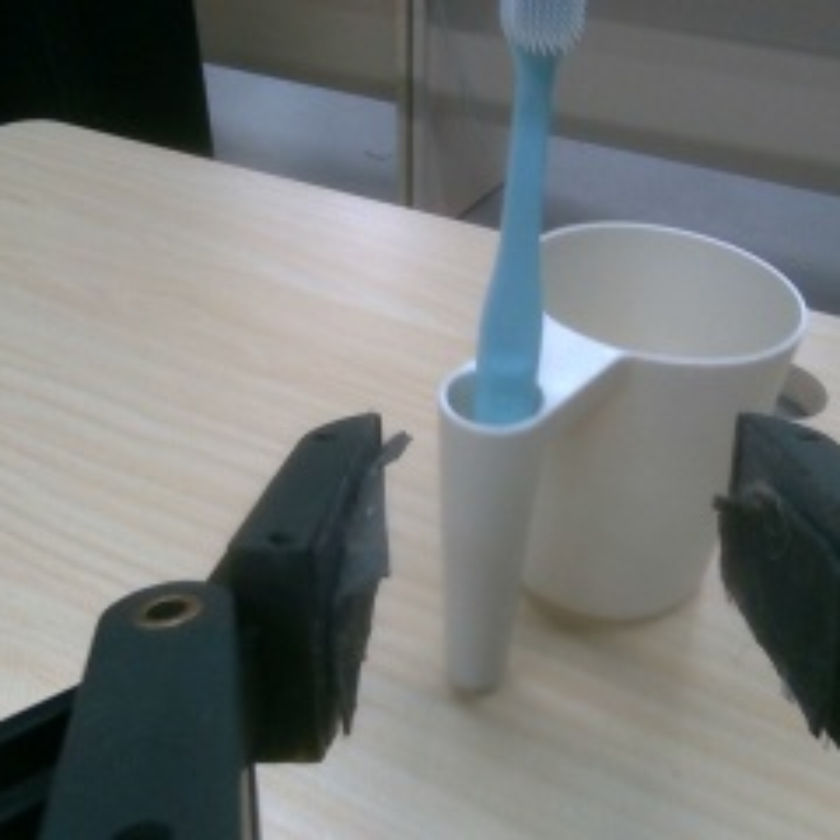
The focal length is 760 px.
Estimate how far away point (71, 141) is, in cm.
51.8
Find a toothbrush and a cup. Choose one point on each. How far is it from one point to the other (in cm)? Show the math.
Toothbrush: pixel (502, 330), depth ≈ 14.5 cm
Cup: pixel (575, 488), depth ≈ 19.1 cm
Offset in the image plane ≈ 3.9 cm
Depth offset = 19.1 - 14.5 = 4.6 cm
Total distance = sqrt(offset in the image plane^2 + depth offset^2) = sqrt(3.9^2 + 4.6^2) = 6.0 cm
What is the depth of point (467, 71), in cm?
149.1
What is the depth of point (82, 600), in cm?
22.5
